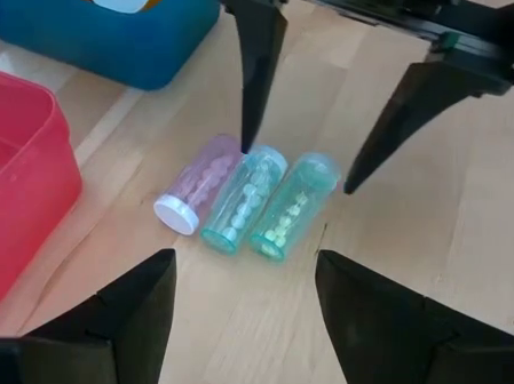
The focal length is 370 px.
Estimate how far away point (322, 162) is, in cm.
21.1
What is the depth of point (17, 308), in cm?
20.0
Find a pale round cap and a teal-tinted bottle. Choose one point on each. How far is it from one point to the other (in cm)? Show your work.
Pale round cap: pixel (174, 212), depth ≈ 20.1 cm
Teal-tinted bottle: pixel (298, 200), depth ≈ 20.9 cm
Difference in the image plane ≈ 6.9 cm
Depth difference = 20.9 − 20.1 = 0.8 cm
Total distance = √(difference in the image plane² + depth difference²) = √(6.9² + 0.8²) = 6.9 cm
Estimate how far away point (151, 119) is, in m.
0.265
